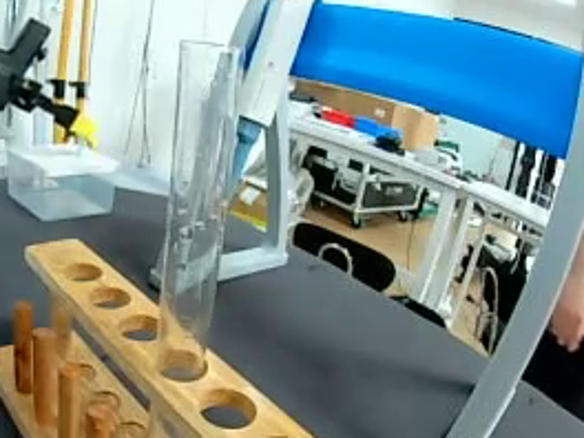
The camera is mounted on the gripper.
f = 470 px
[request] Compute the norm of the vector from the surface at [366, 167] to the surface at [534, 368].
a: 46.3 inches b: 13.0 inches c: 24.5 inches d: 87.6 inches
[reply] d
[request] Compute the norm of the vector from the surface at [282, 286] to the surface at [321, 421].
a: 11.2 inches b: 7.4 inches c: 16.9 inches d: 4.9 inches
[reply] b
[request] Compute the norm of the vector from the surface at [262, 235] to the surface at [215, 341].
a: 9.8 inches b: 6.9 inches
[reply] a
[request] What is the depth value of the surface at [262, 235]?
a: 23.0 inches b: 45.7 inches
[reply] a
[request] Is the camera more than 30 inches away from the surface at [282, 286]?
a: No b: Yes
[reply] a
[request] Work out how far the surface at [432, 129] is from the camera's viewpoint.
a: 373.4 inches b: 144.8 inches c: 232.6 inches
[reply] b
